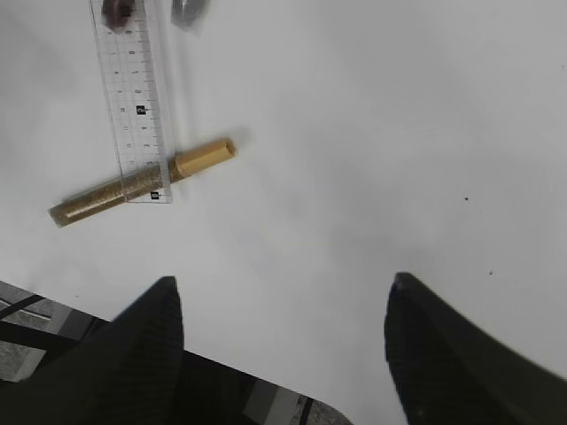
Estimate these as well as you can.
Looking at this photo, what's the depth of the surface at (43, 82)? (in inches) 10.3 in or so.
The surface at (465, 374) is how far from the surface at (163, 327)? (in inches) That's roughly 2.6 in.
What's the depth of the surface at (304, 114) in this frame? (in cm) The surface at (304, 114) sits about 24.3 cm away.
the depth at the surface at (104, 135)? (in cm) Somewhere near 26.6 cm.
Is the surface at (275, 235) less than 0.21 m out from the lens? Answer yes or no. No
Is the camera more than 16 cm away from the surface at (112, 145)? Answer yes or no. Yes
